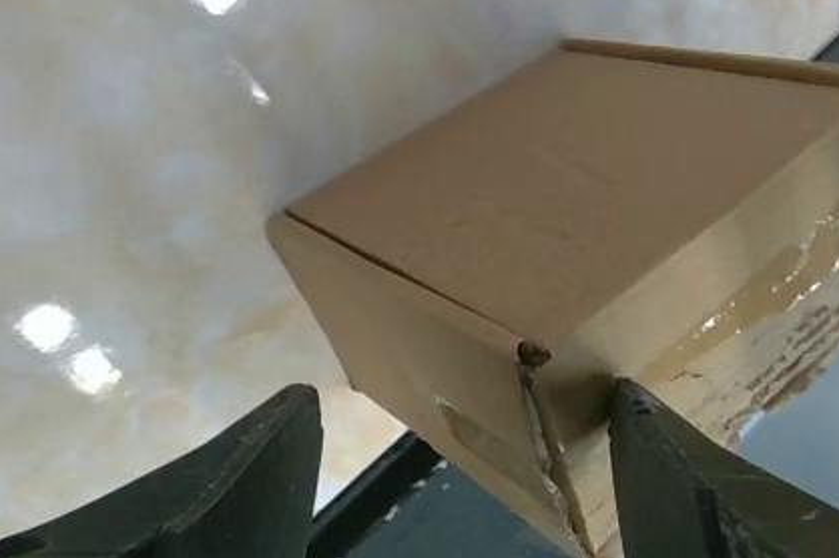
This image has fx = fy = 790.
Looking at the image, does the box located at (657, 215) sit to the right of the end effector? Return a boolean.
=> true
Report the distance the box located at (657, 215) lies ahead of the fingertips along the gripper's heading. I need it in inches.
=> Looks like 1.2 in.
